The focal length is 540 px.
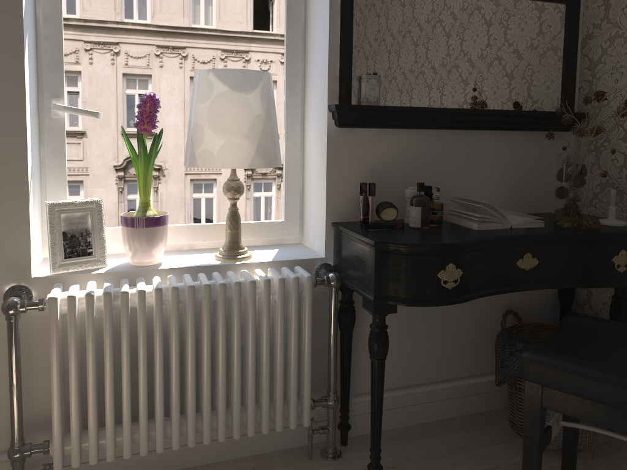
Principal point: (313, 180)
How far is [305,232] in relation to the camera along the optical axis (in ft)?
7.06

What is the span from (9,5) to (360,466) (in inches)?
72.4

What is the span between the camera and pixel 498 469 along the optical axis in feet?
6.08

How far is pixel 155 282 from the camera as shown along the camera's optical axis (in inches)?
65.5

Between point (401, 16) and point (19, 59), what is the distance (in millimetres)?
1264

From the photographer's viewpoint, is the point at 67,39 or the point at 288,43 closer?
the point at 67,39

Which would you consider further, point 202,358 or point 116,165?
point 116,165

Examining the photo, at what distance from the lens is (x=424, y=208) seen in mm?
1834

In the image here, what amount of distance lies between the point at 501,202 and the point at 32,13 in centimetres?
183

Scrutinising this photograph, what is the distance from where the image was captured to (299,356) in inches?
73.3

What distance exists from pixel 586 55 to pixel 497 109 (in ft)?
1.54

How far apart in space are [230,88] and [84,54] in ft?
1.82

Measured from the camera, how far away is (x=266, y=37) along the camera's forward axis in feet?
6.78

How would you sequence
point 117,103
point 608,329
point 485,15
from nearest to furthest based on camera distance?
point 608,329
point 117,103
point 485,15

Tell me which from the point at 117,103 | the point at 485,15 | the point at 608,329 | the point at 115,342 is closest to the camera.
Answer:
the point at 608,329

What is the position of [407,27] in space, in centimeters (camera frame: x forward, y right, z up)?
(197, 34, 56)

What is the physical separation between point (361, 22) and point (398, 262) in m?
0.86

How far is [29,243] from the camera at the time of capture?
163 centimetres

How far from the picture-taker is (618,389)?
4.11 feet

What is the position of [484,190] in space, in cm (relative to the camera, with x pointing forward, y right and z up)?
(216, 68, -4)

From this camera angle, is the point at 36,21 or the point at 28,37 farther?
the point at 36,21

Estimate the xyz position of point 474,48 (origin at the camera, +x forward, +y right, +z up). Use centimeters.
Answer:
(208, 62, 51)

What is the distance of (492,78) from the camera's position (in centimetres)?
212
